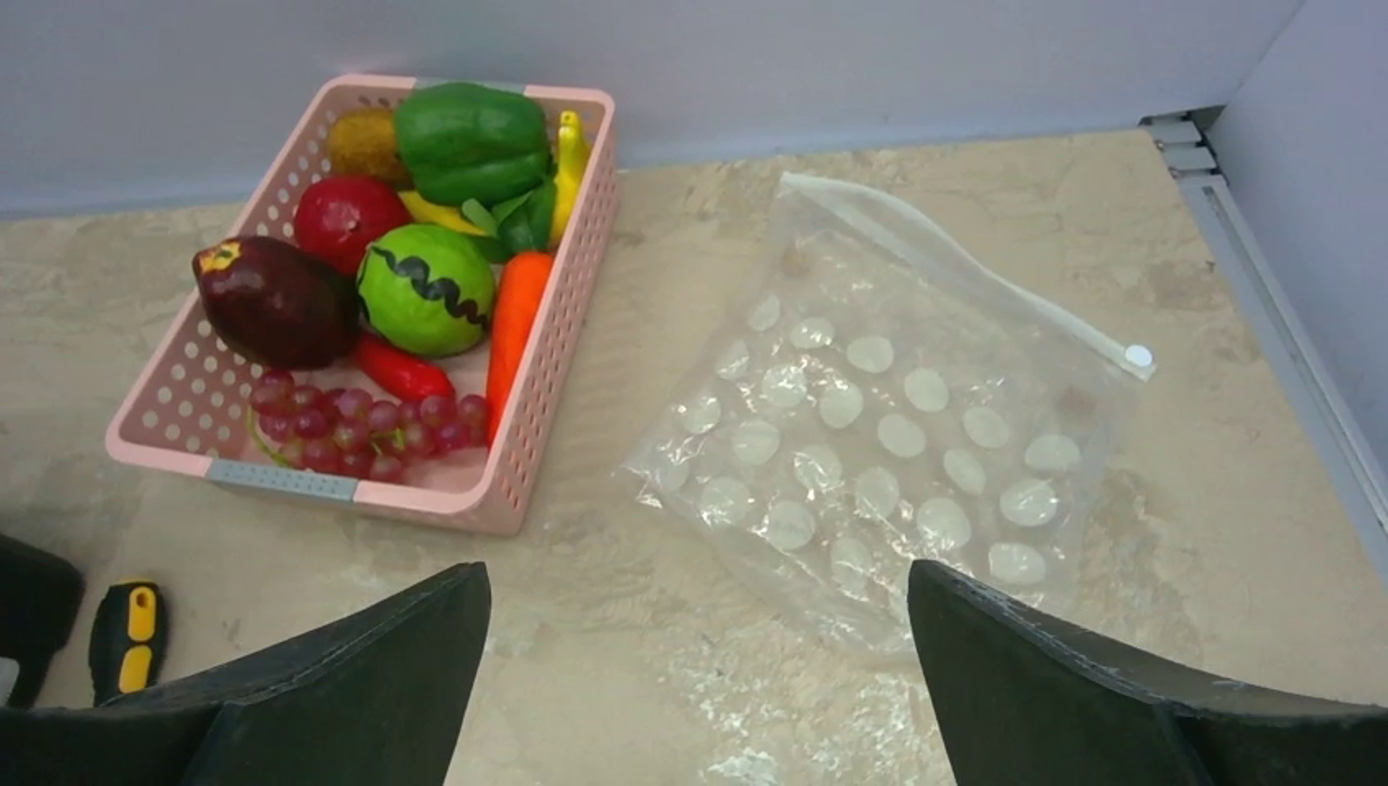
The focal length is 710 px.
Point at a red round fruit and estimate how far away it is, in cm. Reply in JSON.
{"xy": [349, 212], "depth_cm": 43.6}
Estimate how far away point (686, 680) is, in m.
0.37
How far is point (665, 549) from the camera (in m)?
0.40
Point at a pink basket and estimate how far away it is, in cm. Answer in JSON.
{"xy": [175, 433], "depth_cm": 39.4}
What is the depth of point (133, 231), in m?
0.54
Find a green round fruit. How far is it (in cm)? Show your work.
Position in the image: (426, 282)
Edge pixels: (357, 289), (495, 289)
Size in pixels = 495 - 357 = 138 px
Physical size: about 7.7 cm
Distance from the camera = focal length * physical size / size in pixels = 710 * 7.7 / 138 = 39.6 cm
